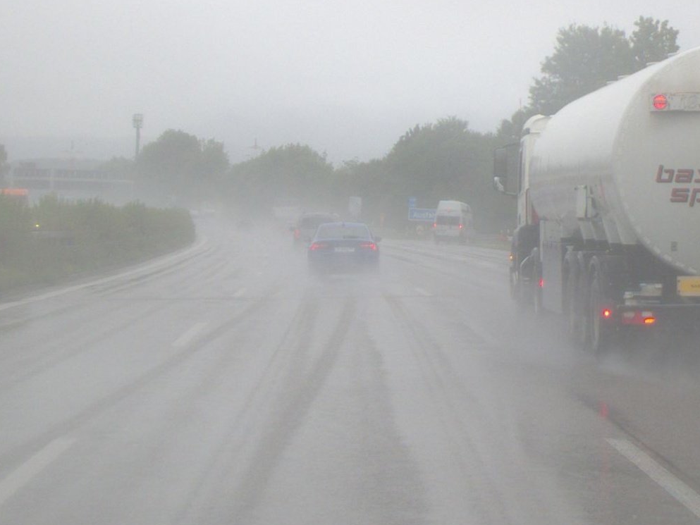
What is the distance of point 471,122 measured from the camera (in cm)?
2327

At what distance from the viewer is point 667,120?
913 inches

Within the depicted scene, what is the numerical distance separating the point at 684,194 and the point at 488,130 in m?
1.98

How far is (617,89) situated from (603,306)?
2.10 m

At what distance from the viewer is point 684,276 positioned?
23.2 metres

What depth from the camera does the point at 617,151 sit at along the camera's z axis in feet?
76.3

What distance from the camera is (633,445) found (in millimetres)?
23229

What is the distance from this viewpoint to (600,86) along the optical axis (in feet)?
76.2

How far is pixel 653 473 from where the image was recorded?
23076 mm

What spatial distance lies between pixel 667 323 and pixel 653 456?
1328 mm

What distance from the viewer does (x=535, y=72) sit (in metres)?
23.3

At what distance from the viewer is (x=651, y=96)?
2311 centimetres

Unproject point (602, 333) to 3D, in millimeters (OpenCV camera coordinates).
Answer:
(2436, 682, 23308)

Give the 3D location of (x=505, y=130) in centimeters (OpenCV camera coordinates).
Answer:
(149, -127, 2323)

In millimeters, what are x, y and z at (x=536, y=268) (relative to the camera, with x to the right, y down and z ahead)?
(1798, 59, 23236)

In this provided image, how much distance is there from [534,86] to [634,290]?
7.14ft
